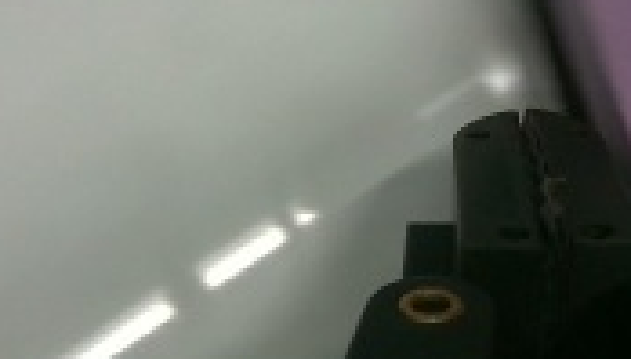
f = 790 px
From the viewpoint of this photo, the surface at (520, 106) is 5 in away.
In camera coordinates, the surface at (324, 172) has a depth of 5 in.
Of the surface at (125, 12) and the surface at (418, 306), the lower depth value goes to the surface at (418, 306).
